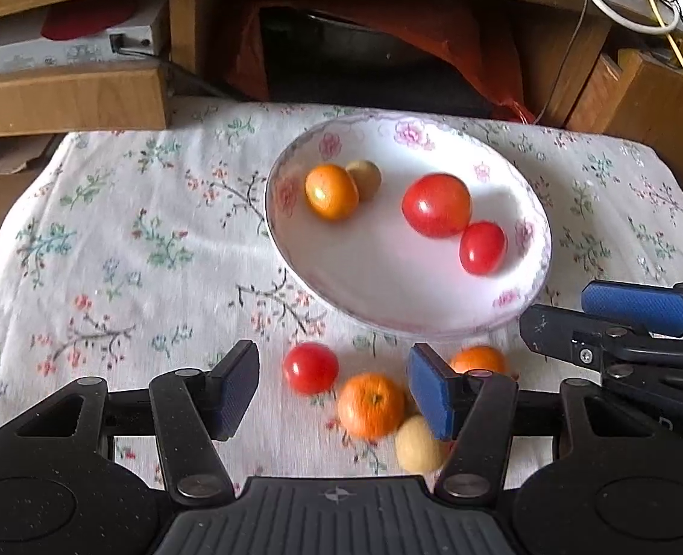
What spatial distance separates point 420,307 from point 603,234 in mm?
185

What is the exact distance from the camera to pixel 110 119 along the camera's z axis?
0.307 m

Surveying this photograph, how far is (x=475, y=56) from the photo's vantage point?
0.432 metres

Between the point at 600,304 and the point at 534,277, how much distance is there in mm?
81

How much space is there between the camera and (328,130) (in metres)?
0.304

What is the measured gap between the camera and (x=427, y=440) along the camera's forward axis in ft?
0.666

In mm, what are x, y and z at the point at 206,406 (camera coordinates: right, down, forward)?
(-32, 31, 100)

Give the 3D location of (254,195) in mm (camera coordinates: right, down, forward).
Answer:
(-60, -56, 302)

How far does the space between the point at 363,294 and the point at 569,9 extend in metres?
0.318

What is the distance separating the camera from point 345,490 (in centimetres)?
6.2

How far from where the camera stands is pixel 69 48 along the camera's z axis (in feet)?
0.953

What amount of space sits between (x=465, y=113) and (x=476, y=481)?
0.447 m

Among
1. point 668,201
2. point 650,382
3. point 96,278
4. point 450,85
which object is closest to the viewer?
point 650,382

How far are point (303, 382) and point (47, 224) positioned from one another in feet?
0.663

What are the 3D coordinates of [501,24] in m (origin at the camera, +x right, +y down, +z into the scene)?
(0.214, -0.332, 0.504)

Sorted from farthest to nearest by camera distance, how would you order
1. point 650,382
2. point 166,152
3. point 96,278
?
point 166,152 → point 96,278 → point 650,382

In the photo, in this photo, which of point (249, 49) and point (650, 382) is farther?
point (249, 49)

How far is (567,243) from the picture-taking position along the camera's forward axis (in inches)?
12.24

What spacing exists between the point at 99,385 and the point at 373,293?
0.187 metres

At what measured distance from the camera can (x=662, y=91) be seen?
1.126 feet

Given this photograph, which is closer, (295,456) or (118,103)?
(295,456)

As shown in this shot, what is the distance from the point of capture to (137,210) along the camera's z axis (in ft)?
0.910

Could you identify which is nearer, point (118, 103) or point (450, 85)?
point (118, 103)
